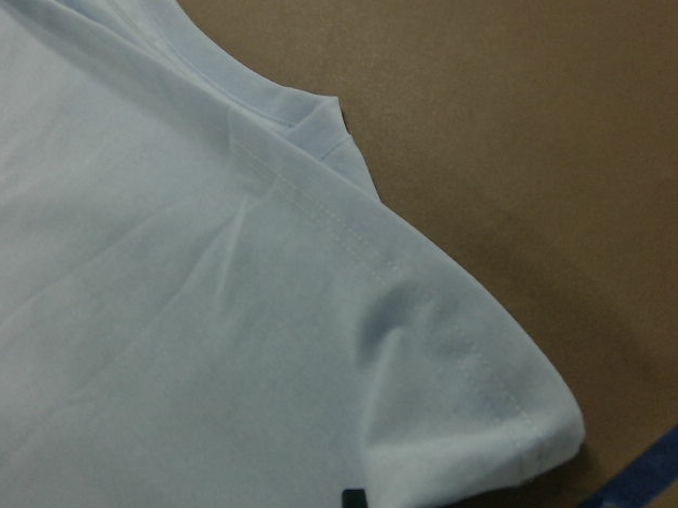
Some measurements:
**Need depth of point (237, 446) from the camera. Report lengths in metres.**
~0.172 m.

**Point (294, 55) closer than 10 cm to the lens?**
No.

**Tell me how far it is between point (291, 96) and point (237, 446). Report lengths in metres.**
~0.139 m.

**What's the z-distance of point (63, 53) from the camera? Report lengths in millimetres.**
~256 mm.

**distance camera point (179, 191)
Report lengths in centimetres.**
~21.1 cm.

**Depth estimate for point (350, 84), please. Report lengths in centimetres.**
~20.4 cm.

